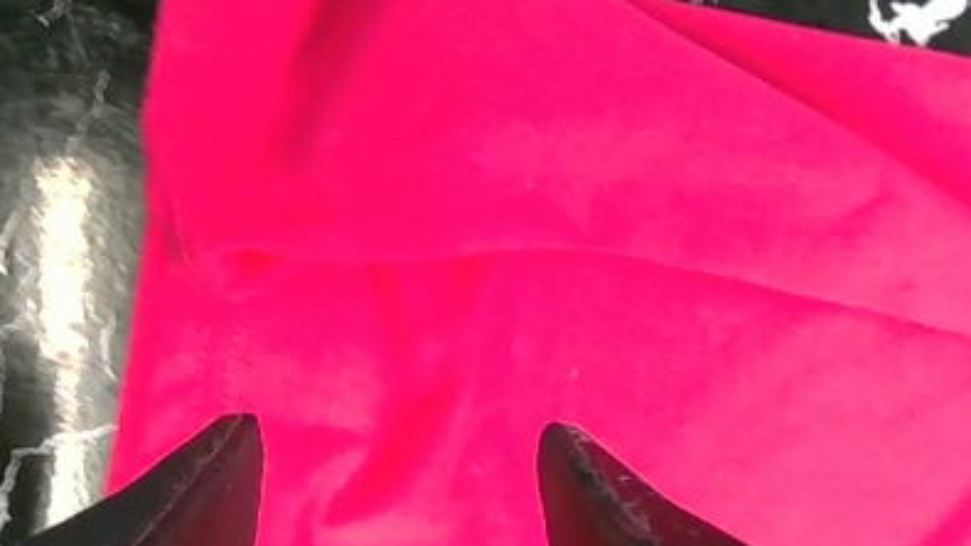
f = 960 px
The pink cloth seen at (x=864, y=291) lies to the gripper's right.
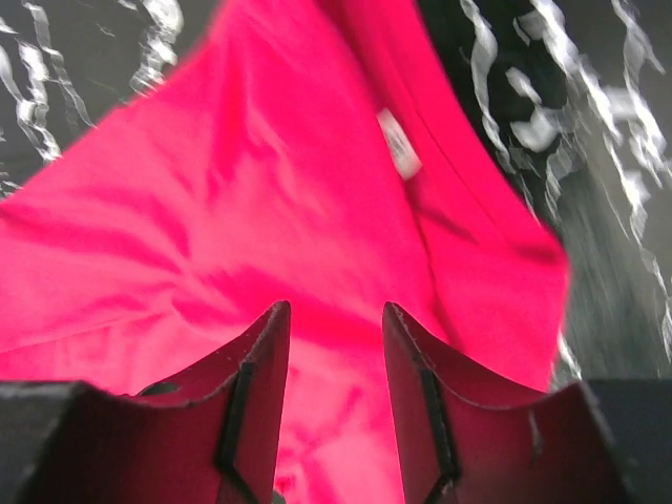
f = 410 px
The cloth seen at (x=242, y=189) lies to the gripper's left.
